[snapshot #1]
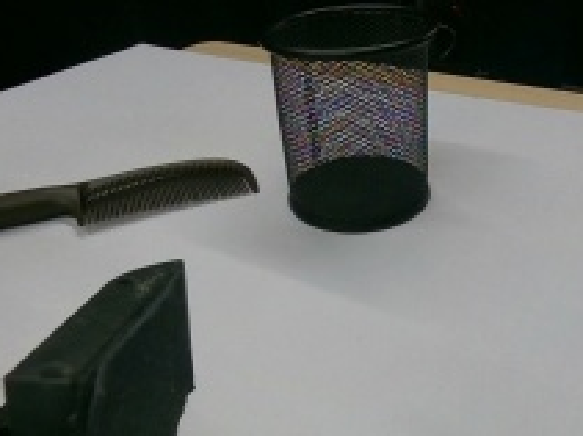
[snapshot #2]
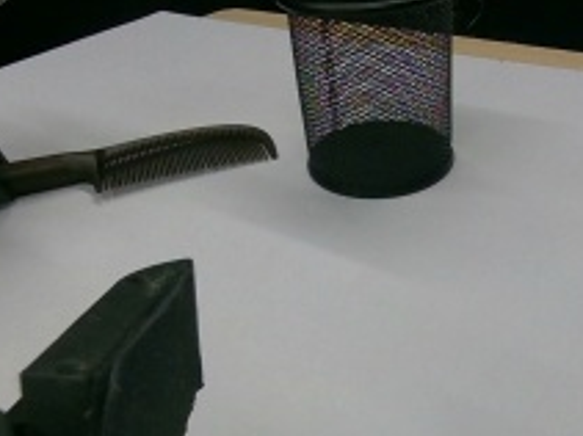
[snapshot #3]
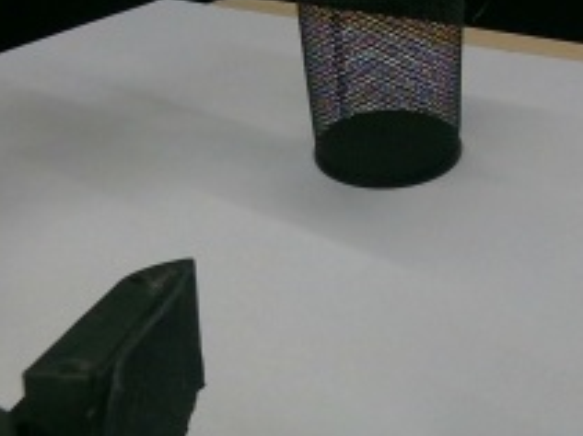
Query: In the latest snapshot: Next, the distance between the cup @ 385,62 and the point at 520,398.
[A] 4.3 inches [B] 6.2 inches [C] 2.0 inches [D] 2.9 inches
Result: [B] 6.2 inches
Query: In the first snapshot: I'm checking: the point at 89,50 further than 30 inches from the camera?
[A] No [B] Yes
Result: [B] Yes
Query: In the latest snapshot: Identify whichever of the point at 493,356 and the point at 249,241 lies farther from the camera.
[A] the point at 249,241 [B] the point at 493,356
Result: [A] the point at 249,241
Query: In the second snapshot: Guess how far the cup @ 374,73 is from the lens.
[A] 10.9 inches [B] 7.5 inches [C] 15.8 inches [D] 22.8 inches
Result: [A] 10.9 inches
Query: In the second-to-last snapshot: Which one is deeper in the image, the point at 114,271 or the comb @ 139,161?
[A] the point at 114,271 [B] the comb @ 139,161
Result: [B] the comb @ 139,161
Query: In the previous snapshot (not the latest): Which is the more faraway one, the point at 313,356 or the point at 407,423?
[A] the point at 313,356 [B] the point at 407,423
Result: [A] the point at 313,356
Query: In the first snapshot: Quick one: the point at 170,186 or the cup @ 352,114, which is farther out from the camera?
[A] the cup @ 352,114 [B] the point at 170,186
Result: [B] the point at 170,186
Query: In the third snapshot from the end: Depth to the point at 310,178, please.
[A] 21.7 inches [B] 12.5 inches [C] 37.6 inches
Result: [B] 12.5 inches
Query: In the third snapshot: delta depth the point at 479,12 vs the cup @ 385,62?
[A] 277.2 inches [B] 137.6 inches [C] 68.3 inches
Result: [C] 68.3 inches
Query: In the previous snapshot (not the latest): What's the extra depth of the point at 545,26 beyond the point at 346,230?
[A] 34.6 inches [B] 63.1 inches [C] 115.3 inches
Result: [B] 63.1 inches
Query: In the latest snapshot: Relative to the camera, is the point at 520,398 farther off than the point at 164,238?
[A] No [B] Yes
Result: [A] No
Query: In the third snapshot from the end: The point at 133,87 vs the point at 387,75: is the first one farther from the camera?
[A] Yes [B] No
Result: [A] Yes
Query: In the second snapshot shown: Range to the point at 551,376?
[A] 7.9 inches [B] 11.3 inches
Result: [A] 7.9 inches
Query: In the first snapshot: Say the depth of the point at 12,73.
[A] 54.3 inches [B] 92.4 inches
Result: [A] 54.3 inches
